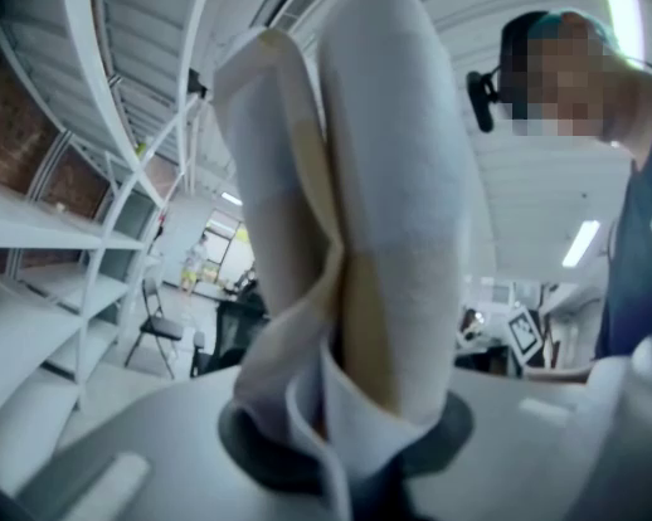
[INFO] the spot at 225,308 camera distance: 0.87 metres
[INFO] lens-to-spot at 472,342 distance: 0.22 metres
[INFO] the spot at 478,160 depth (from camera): 1.44 metres
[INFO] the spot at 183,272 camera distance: 3.78 metres
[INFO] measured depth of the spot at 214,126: 2.18 metres
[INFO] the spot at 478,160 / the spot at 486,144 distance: 0.22 metres
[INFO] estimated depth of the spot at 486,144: 1.24 metres
